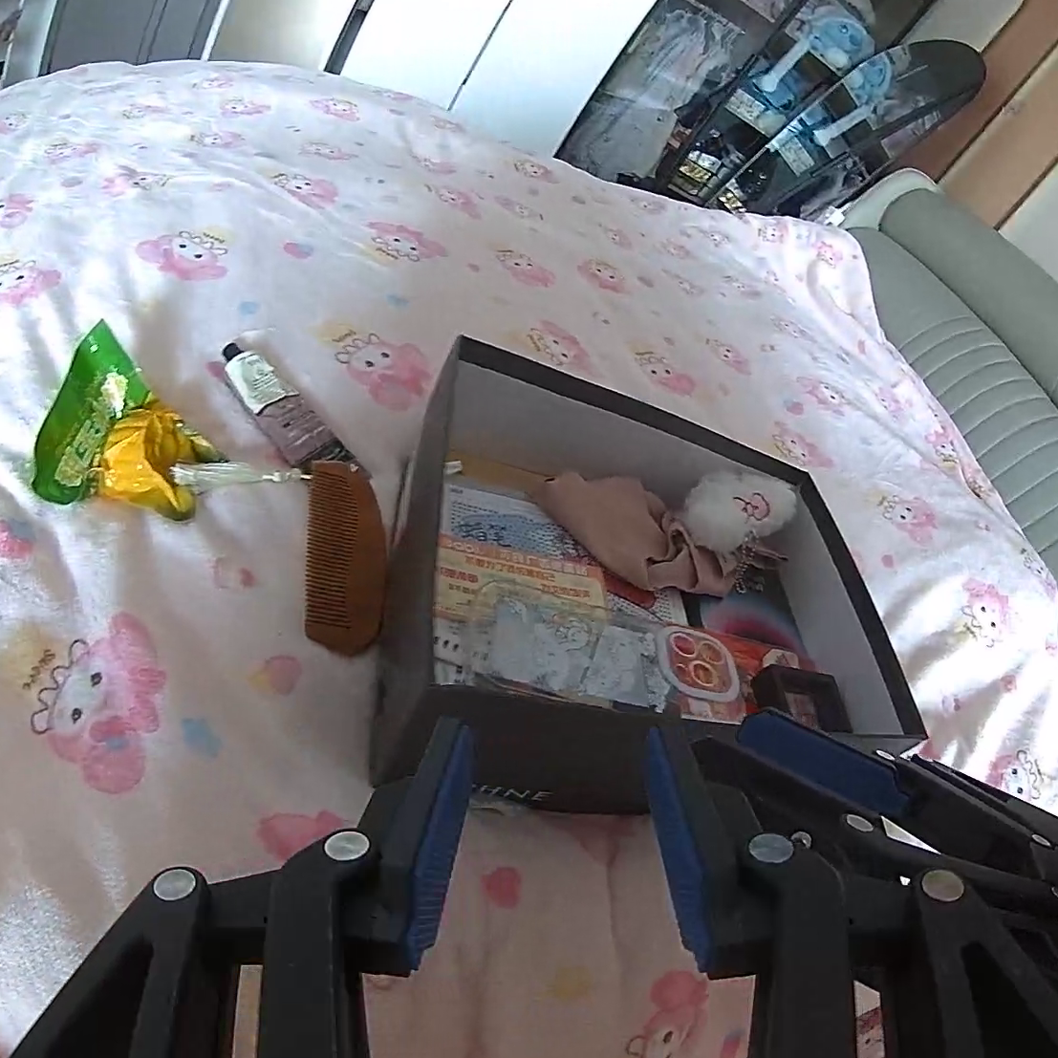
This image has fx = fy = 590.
<question>Which vertical line of a 3x3 composition grid lies farther from the white plush at (734, 509): right or left?</question>
<answer>left</answer>
<question>Which direction, right or left, would a camera pan that heads toward the white plush at (734, 509)?</question>
<answer>right</answer>
